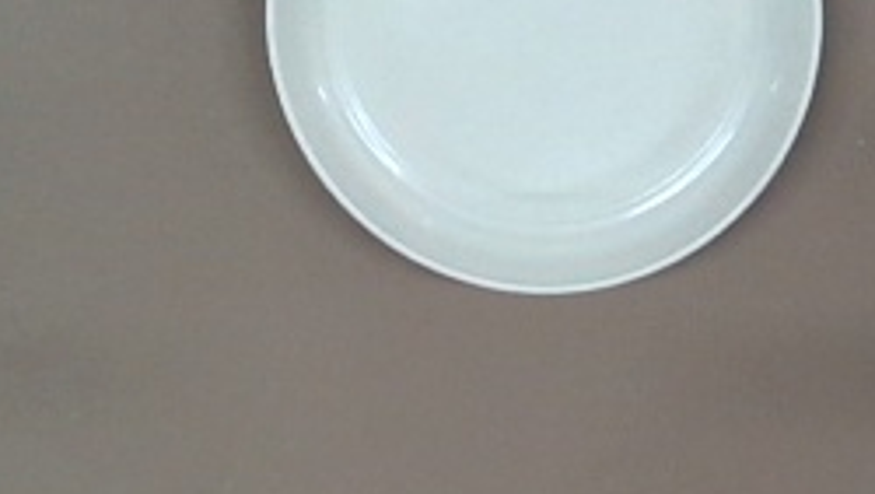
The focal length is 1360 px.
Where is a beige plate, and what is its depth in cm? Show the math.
Position in the image: (540, 15)
Edges: (264, 15), (824, 15)
Span in pixels = 824 - 264 = 560 px
Real span ≈ 20.1 cm
Depth = focal length · real span / span in pixels = 1360 · 20.1 / 560 = 48.8 cm
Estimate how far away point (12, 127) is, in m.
0.524
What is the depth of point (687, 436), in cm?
56.4
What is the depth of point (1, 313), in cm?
54.9
